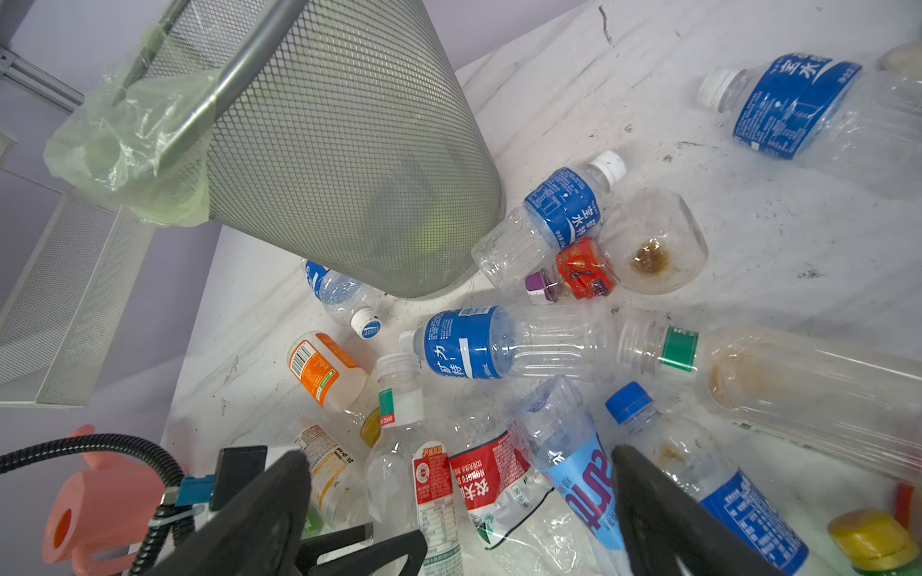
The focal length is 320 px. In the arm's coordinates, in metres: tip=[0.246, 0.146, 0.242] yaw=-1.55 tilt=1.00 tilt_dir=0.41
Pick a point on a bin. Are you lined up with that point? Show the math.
Bin: pixel (324, 149)
Going straight down, the gripper lands at: (562, 447)
Error right in the image ≈ -0.087 m
Error up in the image ≈ 0.152 m
Image right, in the arm's axes = (cos(yaw), sin(yaw)) = (cos(-1.55), sin(-1.55)) = (0.021, -1.000)
Image up, in the arm's axes = (-sin(yaw), cos(yaw)) = (1.000, 0.021)
Move = error right × image right + error up × image up = -0.087 × (0.021, -1.000) + 0.152 × (1.000, 0.021) = (0.150, 0.090) m
New position = tip + move = (0.246, 0.146) + (0.150, 0.090) = (0.396, 0.236) m
Distance to move = √(0.150² + 0.090²) = 0.175 m
Lined up (within 0.02 m)? 0.175 ≥ 0.02, so no
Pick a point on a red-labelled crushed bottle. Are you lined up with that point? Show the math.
Red-labelled crushed bottle: pixel (491, 479)
Going straight down, the gripper lands at: (562, 447)
Error right in the image ≈ -0.065 m
Error up in the image ≈ -0.023 m
Image right, in the arm's axes = (cos(yaw), sin(yaw)) = (cos(-1.55), sin(-1.55)) = (0.021, -1.000)
Image up, in the arm's axes = (-sin(yaw), cos(yaw)) = (1.000, 0.021)
Move = error right × image right + error up × image up = -0.065 × (0.021, -1.000) + (-0.023) × (1.000, 0.021) = (-0.024, 0.065) m
New position = tip + move = (0.246, 0.146) + (-0.024, 0.065) = (0.222, 0.211) m
Distance to move = √((-0.024)² + 0.065²) = 0.069 m
Lined up (within 0.02 m)? 0.069 ≥ 0.02, so no
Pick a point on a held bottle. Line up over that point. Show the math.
Held bottle: pixel (394, 449)
Going straight down, the gripper lands at: (562, 447)
Error right in the image ≈ -0.149 m
Error up in the image ≈ -0.004 m
Image right, in the arm's axes = (cos(yaw), sin(yaw)) = (cos(-1.55), sin(-1.55)) = (0.021, -1.000)
Image up, in the arm's axes = (-sin(yaw), cos(yaw)) = (1.000, 0.021)
Move = error right × image right + error up × image up = -0.149 × (0.021, -1.000) + (-0.004) × (1.000, 0.021) = (-0.007, 0.149) m
New position = tip + move = (0.246, 0.146) + (-0.007, 0.149) = (0.239, 0.295) m
Distance to move = √((-0.007)² + 0.149²) = 0.149 m
Lined up before moving (within 0.02 m)? 0.149 ≥ 0.02, so no
